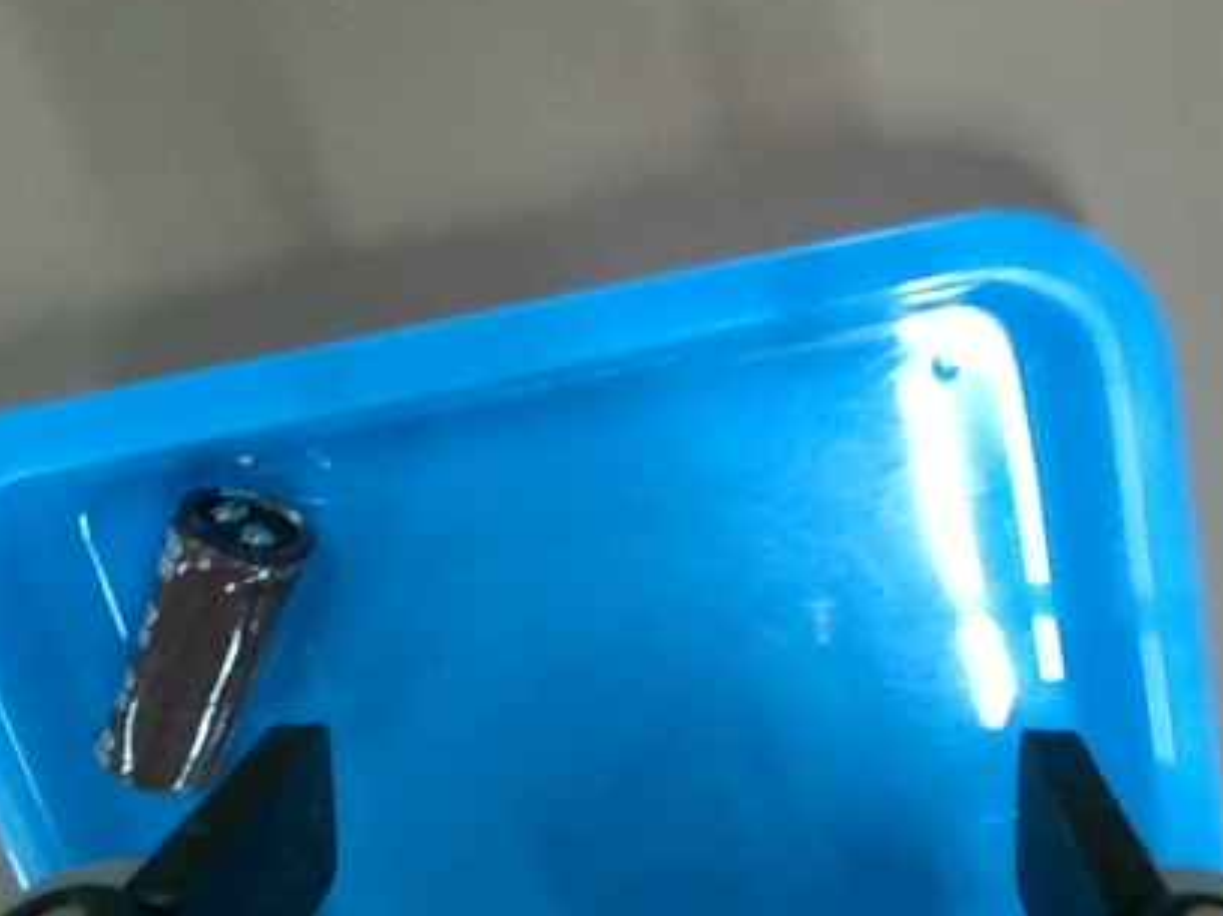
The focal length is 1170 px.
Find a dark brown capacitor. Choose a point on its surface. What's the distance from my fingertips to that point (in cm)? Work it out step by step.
Where the fingertips would meet: pixel (675, 795), depth: about 16.4 cm
Dark brown capacitor: pixel (235, 554), depth: about 23.6 cm
Ahead = object depth - fingertip depth = 23.6 - 16.4 = 7.2 cm
Right of the fingertips: about -9.4 cm
Down from the fingertips: about -2.2 cm
Total distance = sqrt(ahead^2 + right^2 + down^2) = sqrt(7.2^2 + (-9.4)^2 + (-2.2)^2) = 12.0 cm
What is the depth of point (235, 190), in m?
0.246
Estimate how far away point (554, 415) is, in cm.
25.6
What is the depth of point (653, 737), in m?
0.276
